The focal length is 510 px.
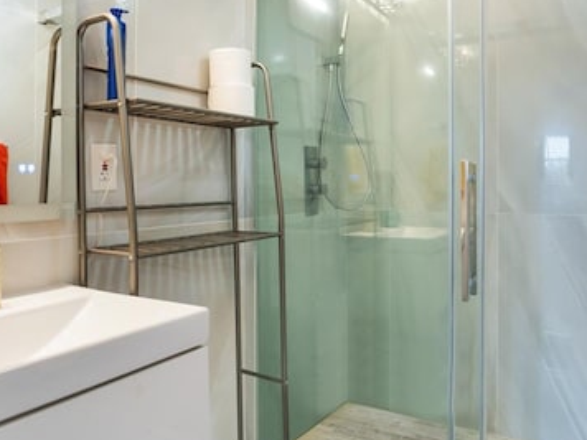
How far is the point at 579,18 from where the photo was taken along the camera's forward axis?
1.91 m

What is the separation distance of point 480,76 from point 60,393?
1.37 meters

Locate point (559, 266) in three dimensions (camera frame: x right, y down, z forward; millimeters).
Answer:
(1048, 180, 1984)

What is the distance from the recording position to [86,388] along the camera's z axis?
2.31 ft

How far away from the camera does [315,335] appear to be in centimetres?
200

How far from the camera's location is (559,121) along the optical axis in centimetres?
196

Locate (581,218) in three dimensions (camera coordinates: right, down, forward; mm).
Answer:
(1108, -8, 1936)

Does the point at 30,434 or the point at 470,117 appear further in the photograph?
the point at 470,117

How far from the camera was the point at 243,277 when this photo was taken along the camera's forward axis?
5.81 ft

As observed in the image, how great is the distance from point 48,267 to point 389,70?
1302 millimetres

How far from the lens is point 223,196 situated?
1.67 m

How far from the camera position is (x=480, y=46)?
1.52 metres

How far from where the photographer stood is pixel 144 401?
2.56ft

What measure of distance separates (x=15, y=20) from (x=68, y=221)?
0.44 metres

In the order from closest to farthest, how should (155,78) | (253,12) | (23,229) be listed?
(23,229)
(155,78)
(253,12)

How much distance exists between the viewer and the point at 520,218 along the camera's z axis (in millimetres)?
2039

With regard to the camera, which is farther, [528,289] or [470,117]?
[528,289]

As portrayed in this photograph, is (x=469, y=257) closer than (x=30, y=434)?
No

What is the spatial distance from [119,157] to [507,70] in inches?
61.2

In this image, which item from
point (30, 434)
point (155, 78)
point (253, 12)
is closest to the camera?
point (30, 434)

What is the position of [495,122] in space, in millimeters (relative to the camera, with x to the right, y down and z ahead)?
(829, -400, 2065)

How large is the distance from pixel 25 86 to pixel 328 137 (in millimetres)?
1077

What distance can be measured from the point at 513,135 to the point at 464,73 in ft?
2.12
